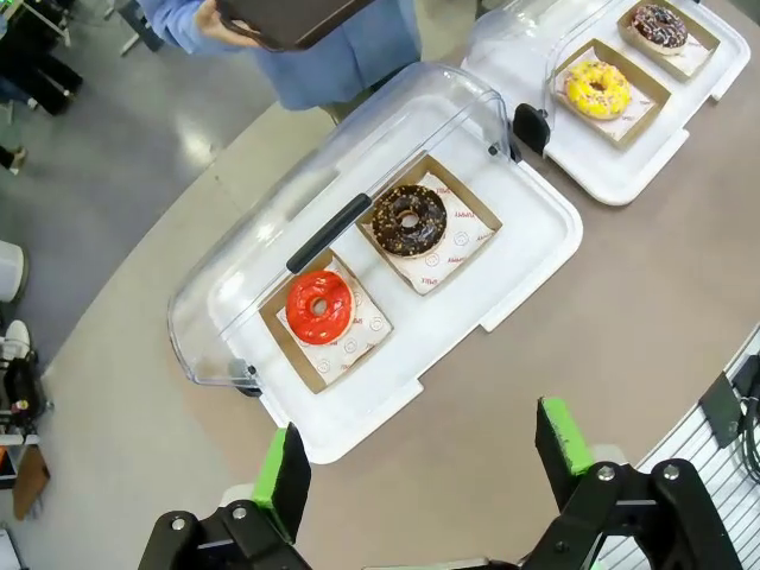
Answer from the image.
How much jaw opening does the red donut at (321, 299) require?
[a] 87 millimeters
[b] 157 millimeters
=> a
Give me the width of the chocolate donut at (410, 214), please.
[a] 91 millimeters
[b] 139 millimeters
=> a
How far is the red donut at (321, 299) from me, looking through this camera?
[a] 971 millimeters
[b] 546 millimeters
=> b
